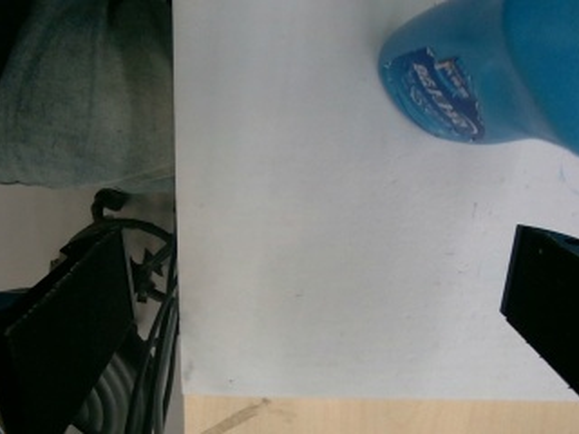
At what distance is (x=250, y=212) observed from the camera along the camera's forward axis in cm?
30.8

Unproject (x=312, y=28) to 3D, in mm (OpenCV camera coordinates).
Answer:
(16, -134, 279)

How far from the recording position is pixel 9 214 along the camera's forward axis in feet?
2.843

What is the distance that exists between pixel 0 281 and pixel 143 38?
2.792ft

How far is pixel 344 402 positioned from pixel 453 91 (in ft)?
0.969

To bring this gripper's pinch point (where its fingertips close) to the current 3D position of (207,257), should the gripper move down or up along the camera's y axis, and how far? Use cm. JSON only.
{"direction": "down", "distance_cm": 2.6}

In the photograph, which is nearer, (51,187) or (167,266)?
(51,187)

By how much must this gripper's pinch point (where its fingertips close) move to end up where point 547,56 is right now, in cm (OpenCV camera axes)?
(8.2, -6.0, 2.1)

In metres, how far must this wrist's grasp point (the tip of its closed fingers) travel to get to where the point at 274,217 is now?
0.198

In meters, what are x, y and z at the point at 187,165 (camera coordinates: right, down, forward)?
(-0.078, -0.039, 0.296)

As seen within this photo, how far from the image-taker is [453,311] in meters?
0.340

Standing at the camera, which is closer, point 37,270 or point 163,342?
point 163,342

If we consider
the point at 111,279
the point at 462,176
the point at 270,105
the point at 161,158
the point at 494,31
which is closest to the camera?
the point at 111,279

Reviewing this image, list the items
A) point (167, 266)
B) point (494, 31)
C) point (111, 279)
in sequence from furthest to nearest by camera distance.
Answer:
1. point (167, 266)
2. point (494, 31)
3. point (111, 279)

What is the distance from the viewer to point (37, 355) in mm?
62

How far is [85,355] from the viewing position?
76 millimetres

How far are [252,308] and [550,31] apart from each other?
266mm

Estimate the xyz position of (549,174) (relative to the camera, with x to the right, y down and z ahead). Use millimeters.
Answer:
(205, -34, 317)

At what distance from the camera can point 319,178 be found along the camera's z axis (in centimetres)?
30.5

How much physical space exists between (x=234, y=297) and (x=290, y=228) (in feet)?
0.243

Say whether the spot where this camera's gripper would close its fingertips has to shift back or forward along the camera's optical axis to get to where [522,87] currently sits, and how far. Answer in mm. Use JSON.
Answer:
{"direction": "forward", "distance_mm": 33}

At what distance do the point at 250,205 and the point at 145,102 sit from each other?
0.458ft

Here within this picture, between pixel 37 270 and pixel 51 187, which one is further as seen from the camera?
pixel 37 270

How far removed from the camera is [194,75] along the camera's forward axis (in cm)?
28.1

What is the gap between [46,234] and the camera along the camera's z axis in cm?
88.4

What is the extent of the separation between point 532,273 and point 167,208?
2.738 ft

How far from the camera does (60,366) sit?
0.223 ft
